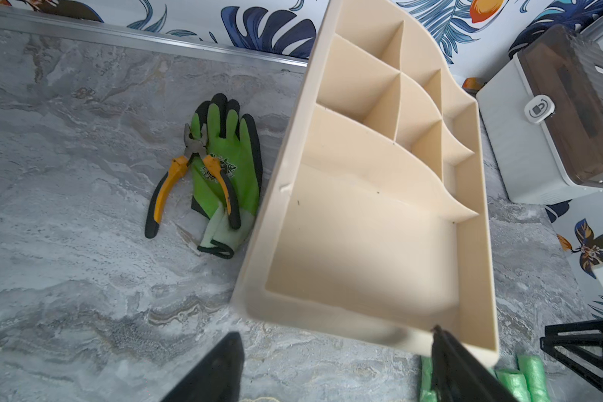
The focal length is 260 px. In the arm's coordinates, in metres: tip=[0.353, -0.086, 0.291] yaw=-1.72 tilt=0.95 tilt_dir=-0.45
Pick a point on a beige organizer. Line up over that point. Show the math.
Beige organizer: pixel (367, 262)
Going straight down, the gripper lands at: (336, 345)
Gap right in the image ~ 0.038 m
Gap up in the image ~ 0.041 m
Image right, in the arm's axes = (cos(yaw), sin(yaw)) = (cos(-1.72), sin(-1.72)) = (-0.149, -0.989)
Image up, in the arm's axes = (-sin(yaw), cos(yaw)) = (0.989, -0.149)
Move = gap right * image right + gap up * image up = 0.038 * (-0.149, -0.989) + 0.041 * (0.989, -0.149) = (0.035, -0.044) m
Goal = tip + move = (0.353, -0.086) + (0.035, -0.044) = (0.388, -0.130) m
Length of the move = sqrt(0.035**2 + (-0.044)**2) = 0.056 m
Lined up already (within 0.02 m)? 0.056 >= 0.02, so no
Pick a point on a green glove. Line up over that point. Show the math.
Green glove: pixel (232, 144)
Going straight down, the gripper lands at: (336, 345)
Gap right in the image ~ -0.068 m
Gap up in the image ~ 0.241 m
Image right, in the arm's axes = (cos(yaw), sin(yaw)) = (cos(-1.72), sin(-1.72)) = (-0.149, -0.989)
Image up, in the arm's axes = (-sin(yaw), cos(yaw)) = (0.989, -0.149)
Move = gap right * image right + gap up * image up = -0.068 * (-0.149, -0.989) + 0.241 * (0.989, -0.149) = (0.248, 0.031) m
Goal = tip + move = (0.353, -0.086) + (0.248, 0.031) = (0.601, -0.055) m
Length of the move = sqrt(0.248**2 + 0.031**2) = 0.250 m
Lined up already (within 0.02 m)? 0.250 >= 0.02, so no
